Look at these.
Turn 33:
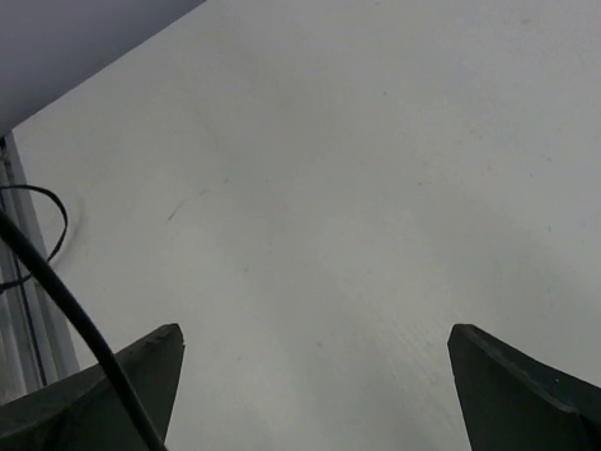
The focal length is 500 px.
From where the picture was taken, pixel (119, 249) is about 42.8 cm away.
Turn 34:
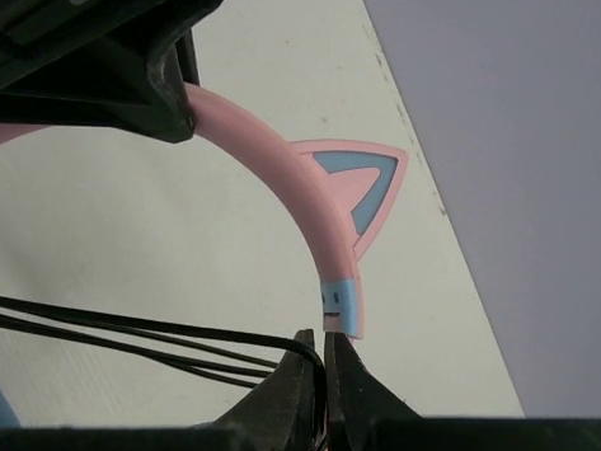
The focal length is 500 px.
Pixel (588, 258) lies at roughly 61.5 cm from the camera.
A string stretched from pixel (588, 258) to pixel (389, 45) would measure 38.5 cm.
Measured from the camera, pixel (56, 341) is 39.1 cm away.
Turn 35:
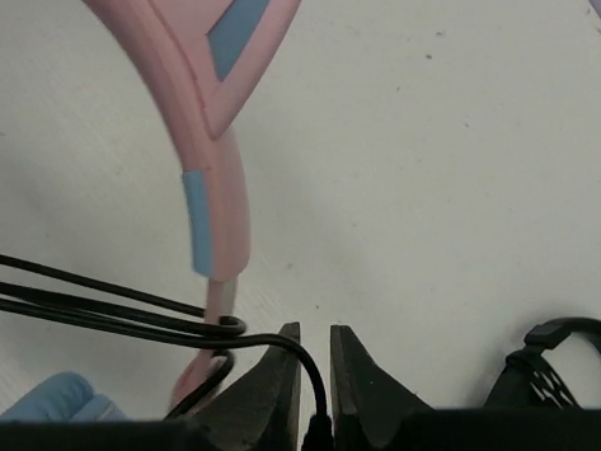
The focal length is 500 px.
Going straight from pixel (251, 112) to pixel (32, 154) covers 16.0 cm.
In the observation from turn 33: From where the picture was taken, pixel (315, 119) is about 43.6 cm away.
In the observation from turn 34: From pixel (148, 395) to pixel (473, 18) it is 54.7 cm.
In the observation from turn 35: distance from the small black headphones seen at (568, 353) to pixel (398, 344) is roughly 17.0 cm
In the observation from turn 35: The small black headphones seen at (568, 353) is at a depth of 43.9 cm.
